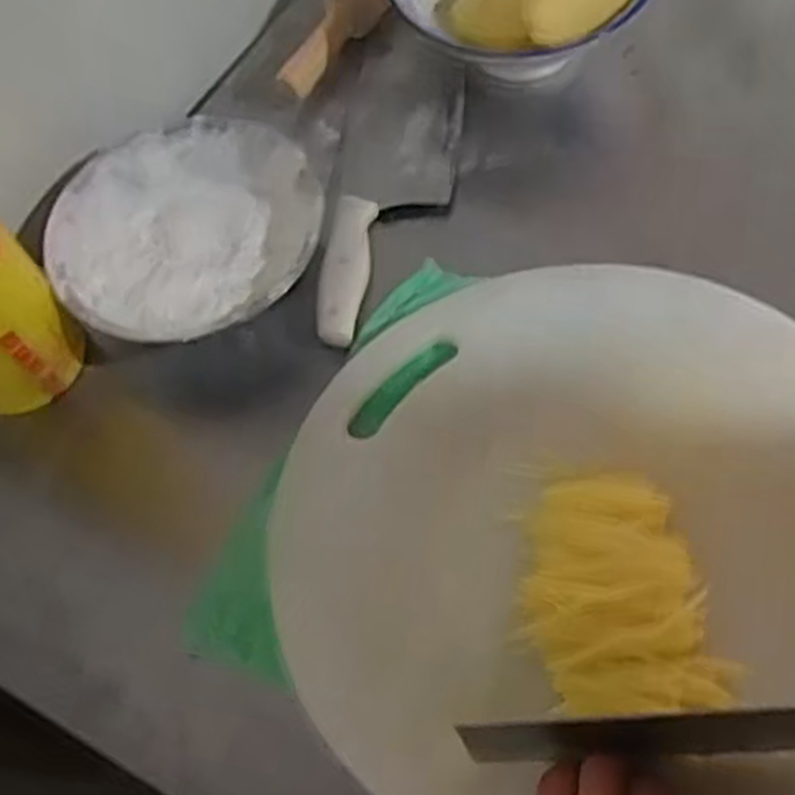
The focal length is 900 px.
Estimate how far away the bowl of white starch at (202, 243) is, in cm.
60.0
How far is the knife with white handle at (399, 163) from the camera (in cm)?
63.5
